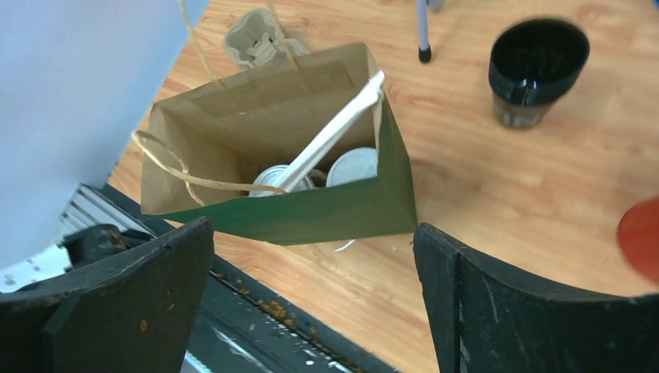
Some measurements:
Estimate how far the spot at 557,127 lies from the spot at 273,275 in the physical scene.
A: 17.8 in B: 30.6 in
A
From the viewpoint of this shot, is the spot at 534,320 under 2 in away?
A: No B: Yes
A
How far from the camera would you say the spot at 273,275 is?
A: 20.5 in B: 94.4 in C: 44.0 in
A
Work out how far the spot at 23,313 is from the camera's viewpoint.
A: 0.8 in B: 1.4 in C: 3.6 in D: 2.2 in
D
